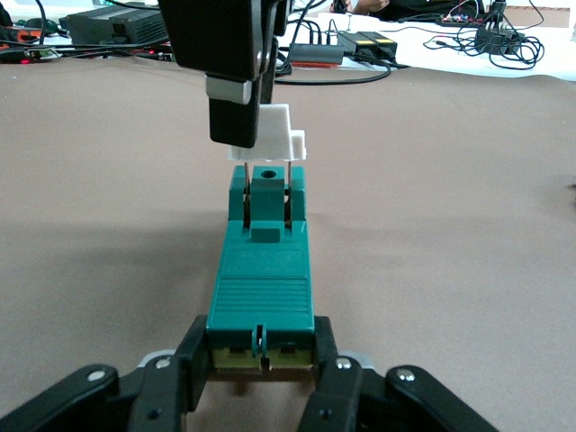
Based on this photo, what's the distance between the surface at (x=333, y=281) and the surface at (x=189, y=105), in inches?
12.2 inches.
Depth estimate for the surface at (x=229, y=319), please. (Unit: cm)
13.9 centimetres.
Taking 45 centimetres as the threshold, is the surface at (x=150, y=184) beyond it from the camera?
Nope.
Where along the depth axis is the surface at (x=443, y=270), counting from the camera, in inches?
8.1 inches.
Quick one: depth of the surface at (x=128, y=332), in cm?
16.6 centimetres.
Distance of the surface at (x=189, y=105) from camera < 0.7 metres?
Yep.
